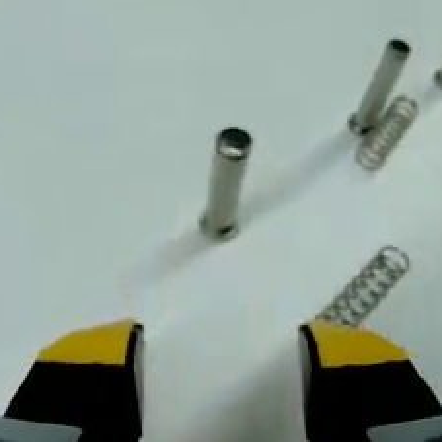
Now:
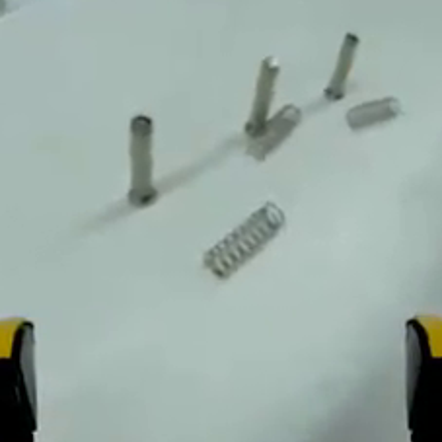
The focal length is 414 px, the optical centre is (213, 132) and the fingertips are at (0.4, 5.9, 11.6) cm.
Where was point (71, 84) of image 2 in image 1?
[115, 54]
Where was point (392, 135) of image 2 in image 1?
out of view
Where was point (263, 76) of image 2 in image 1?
[387, 59]
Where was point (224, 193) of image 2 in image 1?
[330, 222]
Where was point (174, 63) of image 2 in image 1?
[249, 29]
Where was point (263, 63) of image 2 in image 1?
[391, 43]
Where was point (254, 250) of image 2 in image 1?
[377, 300]
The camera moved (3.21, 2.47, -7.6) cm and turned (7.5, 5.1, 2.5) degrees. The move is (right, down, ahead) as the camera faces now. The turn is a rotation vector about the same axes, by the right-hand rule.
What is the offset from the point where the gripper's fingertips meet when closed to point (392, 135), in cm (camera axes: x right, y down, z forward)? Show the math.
In image 1: out of view, so can't triangulate
Depth by eye ≈ 31.4 cm
Right of the camera ≈ 14.5 cm
Down from the camera ≈ 0.2 cm
Offset = (right, down, depth) - fingertips = (14.5, 0.2, 31.4) - (0.4, 5.9, 11.6) = (14.1, -5.7, 19.8) cm
Would the fingertips close on that exact spot? no
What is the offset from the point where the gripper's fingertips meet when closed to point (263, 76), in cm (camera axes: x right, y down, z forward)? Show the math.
In image 1: (387, 59)
Lens distortion: too large to triangulate
Depth by eye ≈ 26.4 cm
Right of the camera = (x - centre x) × depth / focal length = (263 - 213) × 26.4 / 414 = 3.2 cm
Down from the camera = (y - centre y) × depth / focal length = (76 - 132) × 26.4 / 414 = -3.6 cm
Offset = (right, down, depth) - fingertips = (3.2, -3.6, 26.4) - (0.4, 5.9, 11.6) = (2.8, -9.5, 14.8) cm
Would the fingertips close on that exact spot? no
